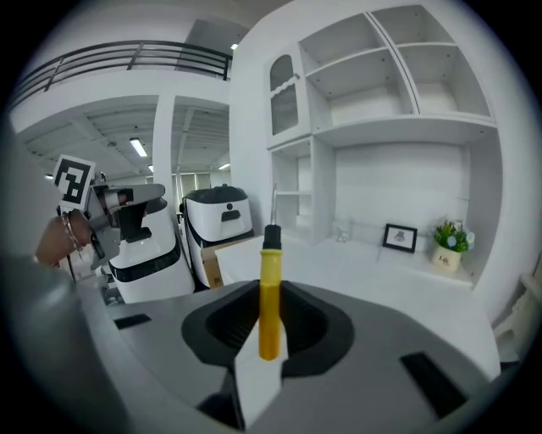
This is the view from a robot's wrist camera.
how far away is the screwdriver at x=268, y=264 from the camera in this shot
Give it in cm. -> 11
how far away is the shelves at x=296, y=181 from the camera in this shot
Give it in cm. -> 85
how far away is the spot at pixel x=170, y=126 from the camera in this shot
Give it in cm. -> 108
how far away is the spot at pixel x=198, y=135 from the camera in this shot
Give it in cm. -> 259
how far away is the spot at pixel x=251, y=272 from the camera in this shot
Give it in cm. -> 41
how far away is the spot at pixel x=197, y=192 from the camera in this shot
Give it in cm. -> 92
